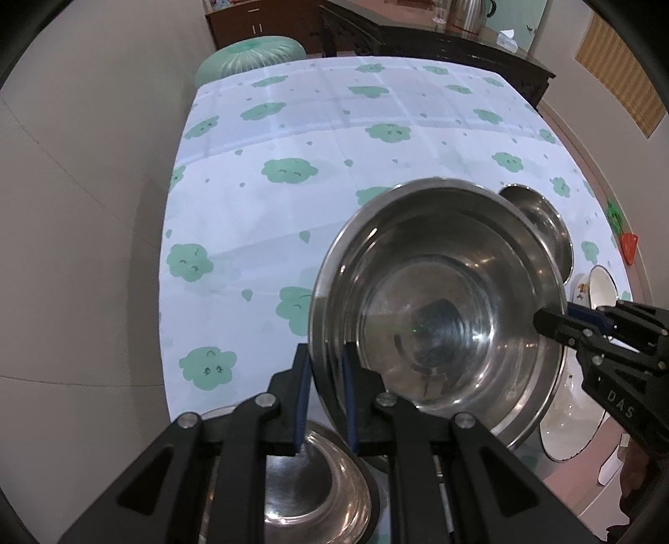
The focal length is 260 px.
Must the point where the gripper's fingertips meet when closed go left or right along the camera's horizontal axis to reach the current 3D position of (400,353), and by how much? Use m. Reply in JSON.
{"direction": "right", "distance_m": 0.051}

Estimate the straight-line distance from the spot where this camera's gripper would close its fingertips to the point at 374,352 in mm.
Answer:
50

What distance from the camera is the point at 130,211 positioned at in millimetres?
508

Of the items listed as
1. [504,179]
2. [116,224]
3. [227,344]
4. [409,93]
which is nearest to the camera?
[227,344]

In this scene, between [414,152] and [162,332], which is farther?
[414,152]

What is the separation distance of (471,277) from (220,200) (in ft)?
0.941

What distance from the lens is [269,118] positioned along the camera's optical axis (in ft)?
1.079

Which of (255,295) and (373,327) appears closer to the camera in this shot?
(373,327)

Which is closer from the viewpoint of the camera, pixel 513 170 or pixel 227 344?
pixel 227 344

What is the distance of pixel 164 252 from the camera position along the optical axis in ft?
0.884

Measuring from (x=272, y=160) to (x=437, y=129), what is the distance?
25.4 centimetres

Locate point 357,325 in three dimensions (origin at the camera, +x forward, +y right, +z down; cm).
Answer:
(16.0, 1.9, 2.5)

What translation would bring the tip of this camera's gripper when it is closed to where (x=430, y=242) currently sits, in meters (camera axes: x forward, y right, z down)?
(0.034, 0.071, -0.065)

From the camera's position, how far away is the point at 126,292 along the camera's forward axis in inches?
18.27

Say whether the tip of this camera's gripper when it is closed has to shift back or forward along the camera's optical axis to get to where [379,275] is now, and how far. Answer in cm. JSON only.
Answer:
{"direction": "forward", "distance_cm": 3.5}

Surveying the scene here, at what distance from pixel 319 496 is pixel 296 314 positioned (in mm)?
187

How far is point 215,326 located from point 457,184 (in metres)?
0.245

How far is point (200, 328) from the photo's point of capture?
0.242 metres

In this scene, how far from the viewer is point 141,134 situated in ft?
1.791

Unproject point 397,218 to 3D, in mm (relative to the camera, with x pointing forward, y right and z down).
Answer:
(143, 41, -40)

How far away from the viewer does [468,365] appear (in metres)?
0.165

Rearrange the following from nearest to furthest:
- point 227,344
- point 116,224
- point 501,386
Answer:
point 501,386 → point 227,344 → point 116,224

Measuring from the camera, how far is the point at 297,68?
383 millimetres

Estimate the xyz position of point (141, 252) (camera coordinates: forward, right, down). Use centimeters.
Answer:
(54.6, -49.5, -8.9)

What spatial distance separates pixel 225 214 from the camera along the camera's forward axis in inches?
11.01

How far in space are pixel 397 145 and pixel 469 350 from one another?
0.277 m

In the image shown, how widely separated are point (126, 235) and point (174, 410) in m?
0.506
